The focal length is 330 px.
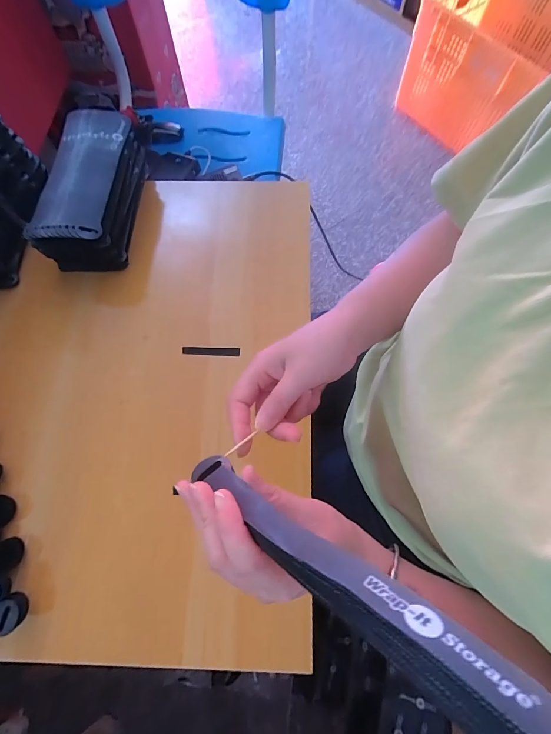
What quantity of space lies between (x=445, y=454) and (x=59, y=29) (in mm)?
1610

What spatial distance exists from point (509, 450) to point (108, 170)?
51.4cm

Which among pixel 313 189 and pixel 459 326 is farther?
pixel 313 189

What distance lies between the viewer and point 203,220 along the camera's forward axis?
46.2 cm

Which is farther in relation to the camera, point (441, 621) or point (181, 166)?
point (181, 166)

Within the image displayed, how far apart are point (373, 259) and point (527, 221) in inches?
36.49

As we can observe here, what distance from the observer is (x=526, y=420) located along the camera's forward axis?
0.597 feet

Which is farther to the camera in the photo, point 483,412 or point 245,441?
point 245,441

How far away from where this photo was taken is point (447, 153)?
1.468m

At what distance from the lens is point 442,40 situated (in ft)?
4.768

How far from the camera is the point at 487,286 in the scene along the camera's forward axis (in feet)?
0.667

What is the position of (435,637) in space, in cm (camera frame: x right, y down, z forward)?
(5.6, 9.4, 11.6)

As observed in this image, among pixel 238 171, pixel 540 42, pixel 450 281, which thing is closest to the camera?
pixel 450 281

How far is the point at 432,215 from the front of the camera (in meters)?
1.257

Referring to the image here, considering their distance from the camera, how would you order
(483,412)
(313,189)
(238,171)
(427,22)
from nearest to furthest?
(483,412)
(238,171)
(313,189)
(427,22)

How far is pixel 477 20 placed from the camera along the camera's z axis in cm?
190.4

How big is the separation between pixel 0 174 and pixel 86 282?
0.188 metres

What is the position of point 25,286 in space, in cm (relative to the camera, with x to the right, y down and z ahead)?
(-35.4, -11.5, 47.3)

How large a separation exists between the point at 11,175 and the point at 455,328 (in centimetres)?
61.3

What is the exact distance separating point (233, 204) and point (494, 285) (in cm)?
37.6

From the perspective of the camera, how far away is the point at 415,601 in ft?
0.428

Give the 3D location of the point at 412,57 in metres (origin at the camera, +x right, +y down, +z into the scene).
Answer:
(0.628, -1.413, 1.525)

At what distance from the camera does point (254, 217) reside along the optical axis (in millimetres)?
471
